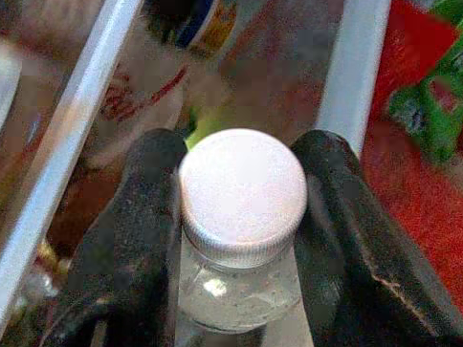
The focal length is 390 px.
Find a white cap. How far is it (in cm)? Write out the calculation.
Location: (242, 180)
Endpoints: (239, 129), (249, 267)
Size in the image = √((249 - 239)² + (267 - 129)²) = 138 px
Real size ≈ 3.0 cm
Depth = focal length · real size / size in the image = 390 · 3.0 / 138 = 8.5 cm
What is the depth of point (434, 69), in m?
0.345
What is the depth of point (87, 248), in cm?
6.4
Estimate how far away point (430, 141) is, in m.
0.330
